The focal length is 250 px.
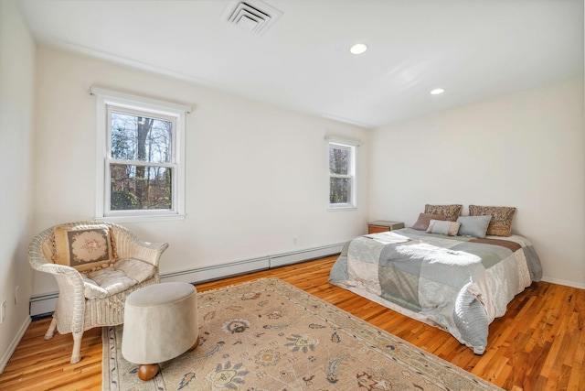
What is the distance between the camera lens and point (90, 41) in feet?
7.47

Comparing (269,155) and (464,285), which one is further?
(269,155)

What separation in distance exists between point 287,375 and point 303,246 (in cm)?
265

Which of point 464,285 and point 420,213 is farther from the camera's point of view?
point 420,213

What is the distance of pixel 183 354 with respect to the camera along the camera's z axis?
1775 mm

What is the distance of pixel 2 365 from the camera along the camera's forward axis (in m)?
1.61

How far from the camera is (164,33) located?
7.05 ft

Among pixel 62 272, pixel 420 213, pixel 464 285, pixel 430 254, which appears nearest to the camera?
pixel 62 272

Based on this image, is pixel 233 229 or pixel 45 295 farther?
pixel 233 229

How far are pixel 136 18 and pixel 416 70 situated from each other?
8.97 feet

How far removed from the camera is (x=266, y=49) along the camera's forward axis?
240 cm

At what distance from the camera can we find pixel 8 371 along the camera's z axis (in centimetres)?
161

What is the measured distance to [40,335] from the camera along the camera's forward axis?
2018mm

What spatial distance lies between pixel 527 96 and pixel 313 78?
2.90m

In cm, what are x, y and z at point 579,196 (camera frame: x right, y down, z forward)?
(342, 1, 296)

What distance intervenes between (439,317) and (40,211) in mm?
3706

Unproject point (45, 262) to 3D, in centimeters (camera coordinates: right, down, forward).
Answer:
(-178, 48, 179)

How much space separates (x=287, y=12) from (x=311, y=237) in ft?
10.6

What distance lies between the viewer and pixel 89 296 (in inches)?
69.5

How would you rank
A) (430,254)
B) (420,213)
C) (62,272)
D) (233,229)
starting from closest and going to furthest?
(62,272)
(430,254)
(233,229)
(420,213)

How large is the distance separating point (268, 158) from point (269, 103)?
839 millimetres

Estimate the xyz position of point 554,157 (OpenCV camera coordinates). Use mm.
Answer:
(3291, -471, 3125)

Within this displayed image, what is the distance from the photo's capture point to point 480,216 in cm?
346
